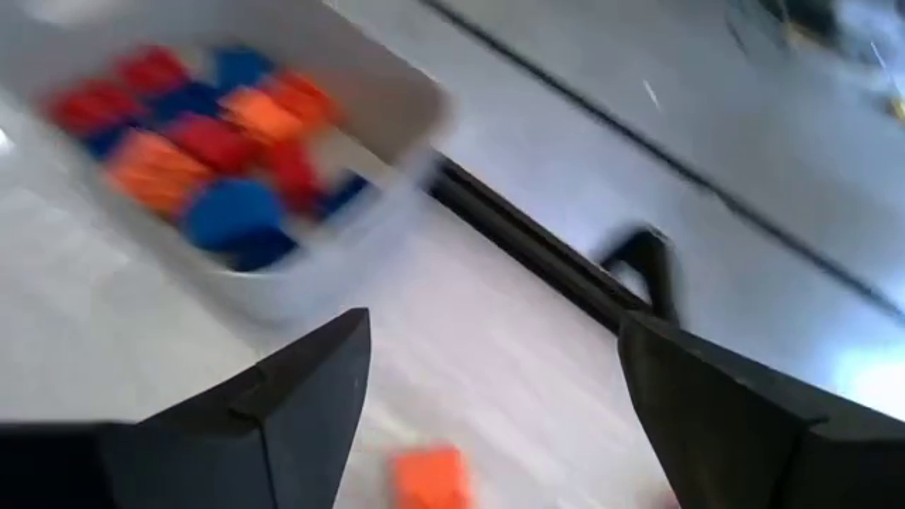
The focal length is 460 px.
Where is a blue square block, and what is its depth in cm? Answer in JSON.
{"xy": [243, 65], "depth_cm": 27.9}
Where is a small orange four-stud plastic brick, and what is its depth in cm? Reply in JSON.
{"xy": [429, 468], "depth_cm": 20.6}
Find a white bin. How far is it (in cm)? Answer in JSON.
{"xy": [64, 36], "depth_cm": 23.1}
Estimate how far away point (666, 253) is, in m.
0.269
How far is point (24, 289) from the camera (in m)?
0.221
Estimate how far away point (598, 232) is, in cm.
30.9
